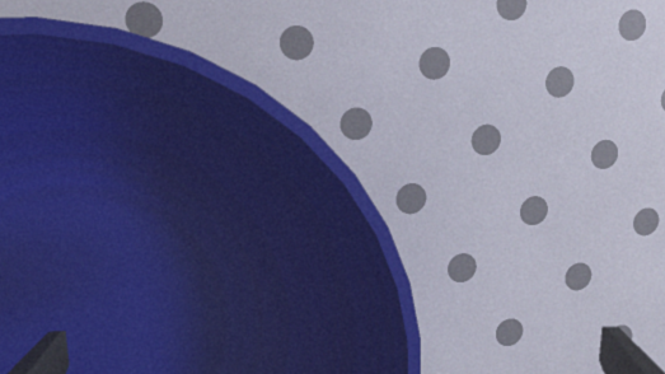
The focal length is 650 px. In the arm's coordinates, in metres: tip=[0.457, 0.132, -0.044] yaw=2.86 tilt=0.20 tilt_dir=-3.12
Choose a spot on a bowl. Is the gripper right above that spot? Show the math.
Bowl: at (154, 242)
Where the gripper would land: (295, 245)
Offset right in the picture ≈ -0.034 m
Offset up in the picture ≈ -0.001 m
Picture right, in the arm's axes = (cos(yaw), sin(yaw)) = (cos(2.86), sin(2.86)) = (-0.961, 0.278)
Picture up, in the arm's axes = (-sin(yaw), cos(yaw)) = (-0.278, -0.961)
Move = offset right × picture right + offset up × picture up = -0.034 × (-0.961, 0.278) + (-0.001) × (-0.278, -0.961) = (0.033, -0.008) m
Target = tip + move = (0.457, 0.132) + (0.033, -0.008) = (0.490, 0.124) m
Distance to move = √(0.033² + (-0.008)²) = 0.034 m
Lined up (within 0.02 m)? 0.034 ≥ 0.02, so no
